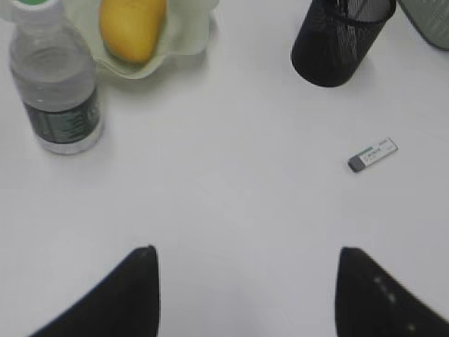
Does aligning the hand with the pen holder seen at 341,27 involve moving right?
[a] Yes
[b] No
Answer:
a
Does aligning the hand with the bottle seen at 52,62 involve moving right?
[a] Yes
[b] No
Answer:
b
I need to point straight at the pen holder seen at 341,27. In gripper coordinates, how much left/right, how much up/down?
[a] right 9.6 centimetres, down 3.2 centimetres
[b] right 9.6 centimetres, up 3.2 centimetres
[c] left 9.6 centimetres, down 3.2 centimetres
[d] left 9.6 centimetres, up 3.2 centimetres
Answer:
b
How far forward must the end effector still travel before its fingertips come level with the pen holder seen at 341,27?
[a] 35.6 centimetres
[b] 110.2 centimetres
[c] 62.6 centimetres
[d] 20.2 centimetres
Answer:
a
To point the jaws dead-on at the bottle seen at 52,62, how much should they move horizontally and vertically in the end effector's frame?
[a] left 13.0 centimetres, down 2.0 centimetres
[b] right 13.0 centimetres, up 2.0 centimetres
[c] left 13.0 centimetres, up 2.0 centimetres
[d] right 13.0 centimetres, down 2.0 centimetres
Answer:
c
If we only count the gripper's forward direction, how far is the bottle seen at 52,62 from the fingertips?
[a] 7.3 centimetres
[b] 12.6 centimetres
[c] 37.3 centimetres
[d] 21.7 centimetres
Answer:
d
